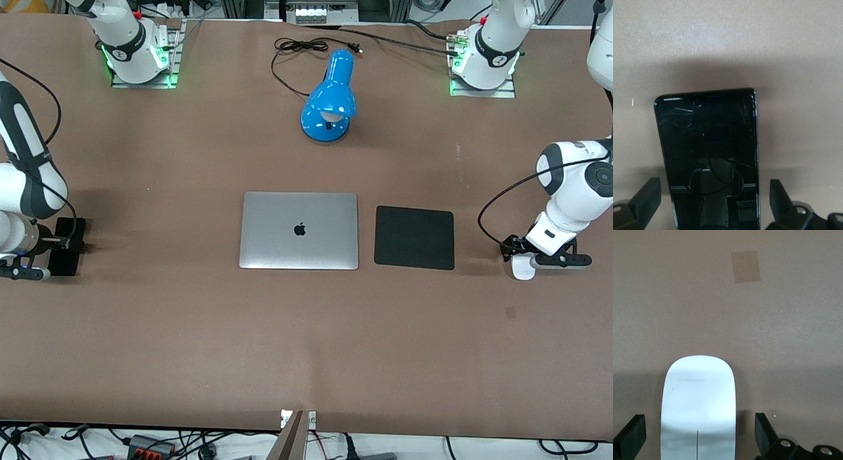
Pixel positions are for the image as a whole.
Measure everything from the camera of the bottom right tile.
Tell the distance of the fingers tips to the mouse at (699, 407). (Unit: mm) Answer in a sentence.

Right now, the mouse at (699, 407) is 25 mm from the gripper tips.

